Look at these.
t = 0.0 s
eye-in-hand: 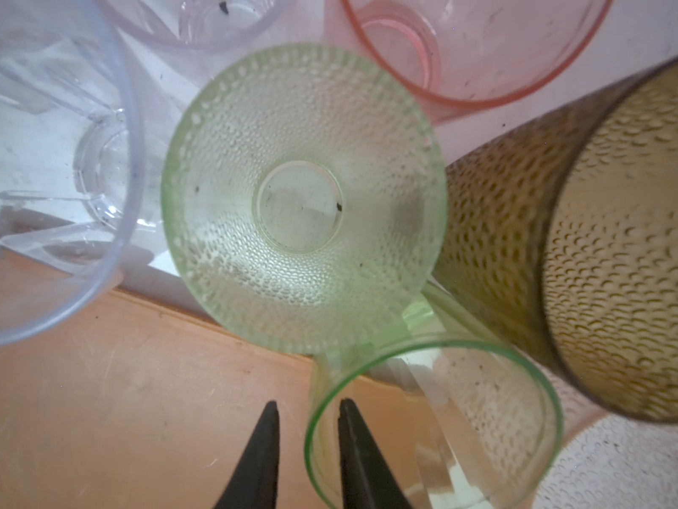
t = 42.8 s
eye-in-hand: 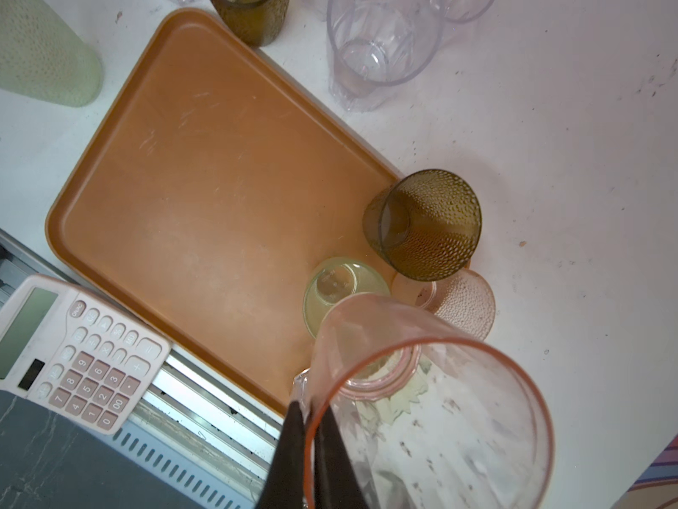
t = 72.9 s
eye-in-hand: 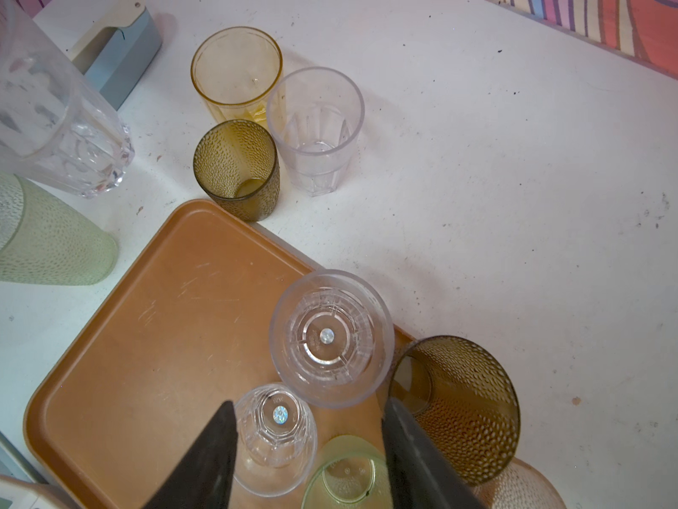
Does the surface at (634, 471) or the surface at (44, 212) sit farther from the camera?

The surface at (634, 471)

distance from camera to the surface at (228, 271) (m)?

0.284m

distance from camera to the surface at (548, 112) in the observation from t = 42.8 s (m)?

0.327m

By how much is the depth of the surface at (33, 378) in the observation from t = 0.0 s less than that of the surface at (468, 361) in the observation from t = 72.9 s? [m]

0.075m

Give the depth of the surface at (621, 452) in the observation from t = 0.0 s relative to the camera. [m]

0.208m

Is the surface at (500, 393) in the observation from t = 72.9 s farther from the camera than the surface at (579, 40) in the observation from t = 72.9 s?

Nope

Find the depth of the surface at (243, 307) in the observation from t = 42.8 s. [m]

0.300m

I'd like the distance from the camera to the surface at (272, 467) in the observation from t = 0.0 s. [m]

0.072m

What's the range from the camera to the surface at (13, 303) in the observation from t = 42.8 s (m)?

0.225m

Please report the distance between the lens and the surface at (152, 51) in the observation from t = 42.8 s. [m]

0.250m

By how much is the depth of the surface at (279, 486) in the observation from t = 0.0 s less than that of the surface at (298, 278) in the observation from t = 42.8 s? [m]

0.138m

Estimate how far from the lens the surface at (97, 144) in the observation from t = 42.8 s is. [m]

0.253m

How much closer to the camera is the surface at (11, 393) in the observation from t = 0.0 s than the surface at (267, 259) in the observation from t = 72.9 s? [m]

0.158m

